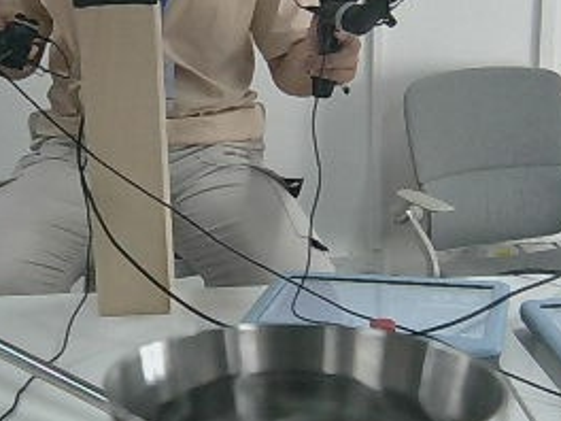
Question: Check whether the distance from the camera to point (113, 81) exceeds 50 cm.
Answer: Yes.

